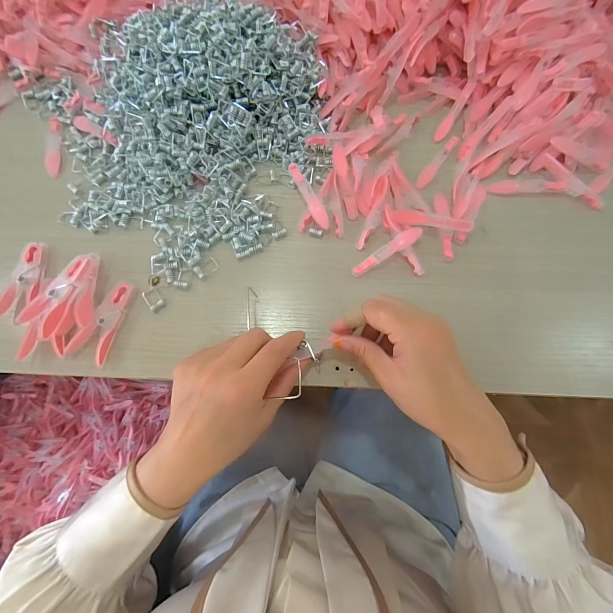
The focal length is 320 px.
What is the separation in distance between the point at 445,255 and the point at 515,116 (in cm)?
18.2

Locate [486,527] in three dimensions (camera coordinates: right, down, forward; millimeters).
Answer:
(136, 167, 240)

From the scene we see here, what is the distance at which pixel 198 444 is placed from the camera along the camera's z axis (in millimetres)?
229

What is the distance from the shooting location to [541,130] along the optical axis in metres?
0.33

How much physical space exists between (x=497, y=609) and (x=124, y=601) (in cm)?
28.9

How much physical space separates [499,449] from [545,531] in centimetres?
6.5

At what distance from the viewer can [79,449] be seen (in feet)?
2.20

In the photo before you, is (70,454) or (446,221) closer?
(446,221)

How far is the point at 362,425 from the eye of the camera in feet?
1.55

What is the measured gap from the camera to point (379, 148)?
1.174 feet

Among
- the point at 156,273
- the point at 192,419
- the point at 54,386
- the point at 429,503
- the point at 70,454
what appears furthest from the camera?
the point at 54,386

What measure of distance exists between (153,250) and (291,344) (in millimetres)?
181

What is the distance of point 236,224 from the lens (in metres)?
0.33

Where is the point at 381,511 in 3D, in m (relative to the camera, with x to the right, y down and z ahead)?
(0.094, 0.256, 0.397)

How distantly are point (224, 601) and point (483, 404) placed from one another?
0.22 metres

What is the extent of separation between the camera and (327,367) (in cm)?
29.3

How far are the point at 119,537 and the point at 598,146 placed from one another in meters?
0.60

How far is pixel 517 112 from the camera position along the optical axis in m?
0.35

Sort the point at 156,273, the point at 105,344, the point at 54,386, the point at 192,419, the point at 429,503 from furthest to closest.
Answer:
the point at 54,386 > the point at 429,503 > the point at 156,273 > the point at 105,344 > the point at 192,419

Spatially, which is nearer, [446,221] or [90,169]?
[446,221]

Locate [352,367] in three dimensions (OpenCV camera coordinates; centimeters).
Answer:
(4.2, 5.6, 29.2)

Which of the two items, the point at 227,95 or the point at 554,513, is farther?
the point at 227,95

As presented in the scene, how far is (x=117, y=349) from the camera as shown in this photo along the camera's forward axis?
29.5 centimetres
